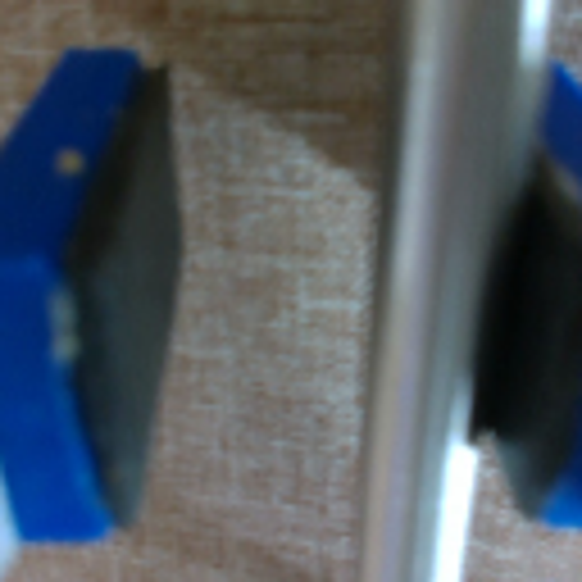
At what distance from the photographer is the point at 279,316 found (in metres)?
0.088

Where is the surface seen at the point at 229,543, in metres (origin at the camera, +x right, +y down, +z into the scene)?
(-0.012, 0.036, 0.106)

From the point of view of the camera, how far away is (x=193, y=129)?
8.1 centimetres

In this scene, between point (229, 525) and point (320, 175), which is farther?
point (229, 525)

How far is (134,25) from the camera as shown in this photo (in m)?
0.076

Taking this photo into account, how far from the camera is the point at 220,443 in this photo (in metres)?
0.098

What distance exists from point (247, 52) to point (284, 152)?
0.037ft

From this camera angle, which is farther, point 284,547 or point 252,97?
point 284,547

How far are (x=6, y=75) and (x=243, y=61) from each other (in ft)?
0.115

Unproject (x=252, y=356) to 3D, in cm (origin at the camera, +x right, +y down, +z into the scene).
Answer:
(-0.6, 0.8, 9.2)

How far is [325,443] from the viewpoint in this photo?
95mm

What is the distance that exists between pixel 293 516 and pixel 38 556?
5.5 cm

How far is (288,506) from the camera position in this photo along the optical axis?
10.1 cm

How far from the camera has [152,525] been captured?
10.8cm

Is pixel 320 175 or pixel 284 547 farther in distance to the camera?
pixel 284 547

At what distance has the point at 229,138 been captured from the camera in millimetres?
80

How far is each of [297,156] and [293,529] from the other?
0.052 metres
